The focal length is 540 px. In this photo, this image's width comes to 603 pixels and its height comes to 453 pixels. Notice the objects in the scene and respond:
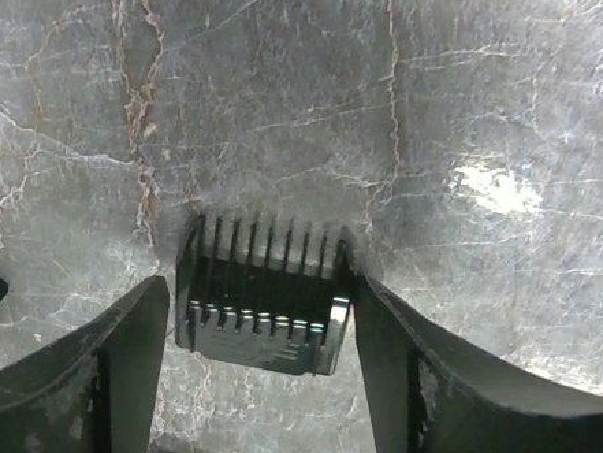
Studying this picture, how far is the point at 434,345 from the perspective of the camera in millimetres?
96

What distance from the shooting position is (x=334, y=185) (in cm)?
13.5

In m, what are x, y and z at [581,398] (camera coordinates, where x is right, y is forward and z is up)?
(0.036, 0.071, -0.022)

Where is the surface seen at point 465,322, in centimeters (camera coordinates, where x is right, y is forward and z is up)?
(4.7, 15.7, -2.7)

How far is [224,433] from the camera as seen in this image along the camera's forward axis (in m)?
0.201

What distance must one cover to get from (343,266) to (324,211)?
1.8 cm

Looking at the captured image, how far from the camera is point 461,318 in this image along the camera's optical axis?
0.511 feet

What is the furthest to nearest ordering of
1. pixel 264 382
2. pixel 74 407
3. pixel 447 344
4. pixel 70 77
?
1. pixel 264 382
2. pixel 70 77
3. pixel 447 344
4. pixel 74 407

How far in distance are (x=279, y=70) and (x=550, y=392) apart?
8.3 centimetres

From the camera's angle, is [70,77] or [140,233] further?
[140,233]

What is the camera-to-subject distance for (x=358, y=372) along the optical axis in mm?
174

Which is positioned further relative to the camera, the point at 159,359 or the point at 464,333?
the point at 464,333

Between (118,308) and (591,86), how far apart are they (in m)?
0.112

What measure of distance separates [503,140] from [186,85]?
0.074m

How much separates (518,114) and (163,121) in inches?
3.26

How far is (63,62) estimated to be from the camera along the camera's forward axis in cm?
12.4

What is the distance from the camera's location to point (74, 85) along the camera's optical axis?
12.7 centimetres

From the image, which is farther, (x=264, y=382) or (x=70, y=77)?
(x=264, y=382)

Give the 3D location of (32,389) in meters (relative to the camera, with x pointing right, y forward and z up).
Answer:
(-0.038, 0.073, -0.023)

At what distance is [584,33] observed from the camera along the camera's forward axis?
0.109 metres

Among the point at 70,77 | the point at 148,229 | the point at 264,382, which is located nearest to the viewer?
the point at 70,77

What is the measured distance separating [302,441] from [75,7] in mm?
161

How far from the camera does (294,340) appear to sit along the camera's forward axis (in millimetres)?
151
